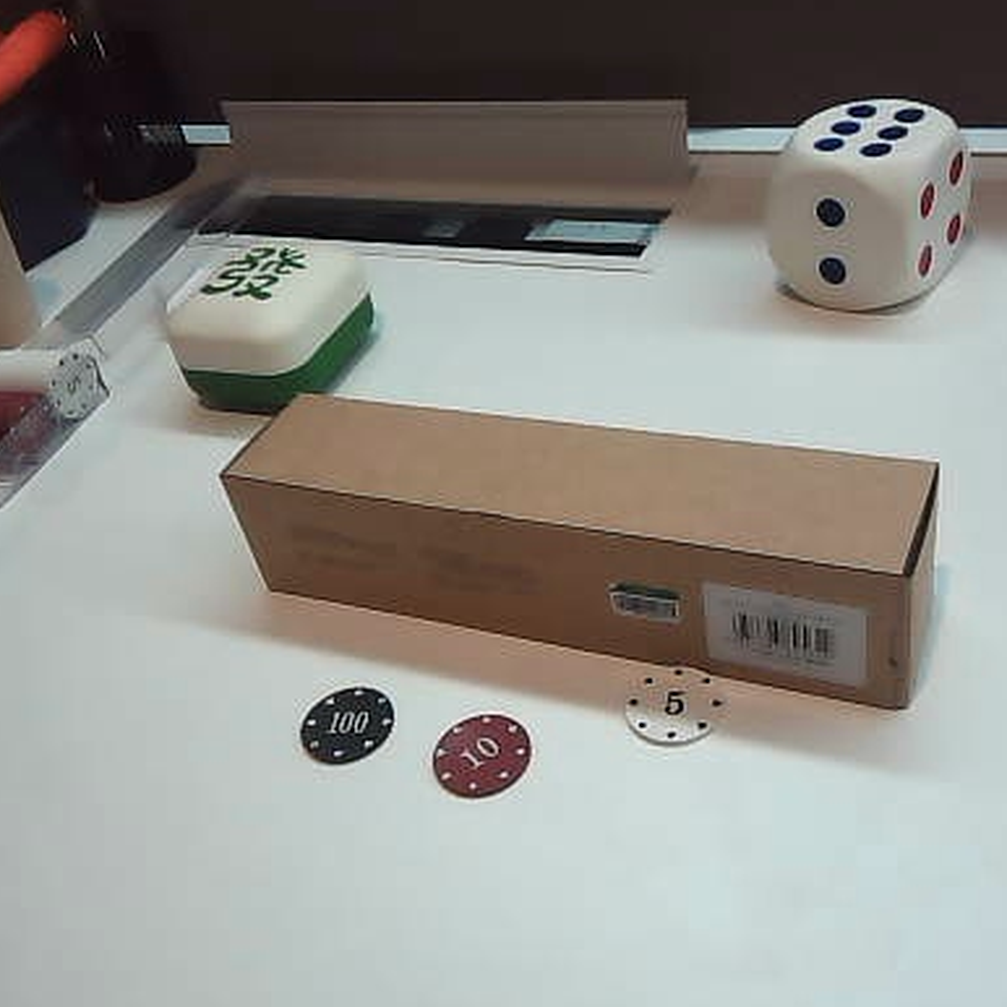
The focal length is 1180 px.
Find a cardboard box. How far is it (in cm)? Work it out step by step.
Location: (588, 543)
Opposite edges: (565, 645), (589, 427)
Size in the image = sqrt((589 - 565)**2 + (645 - 427)**2) = 219 px
Actual size ~ 9.0 cm
Depth = focal length * actual size / size in the image = 1180 * 9.0 / 219 = 48.5 cm
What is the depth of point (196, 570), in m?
0.58
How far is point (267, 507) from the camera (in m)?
0.51
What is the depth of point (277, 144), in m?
0.89
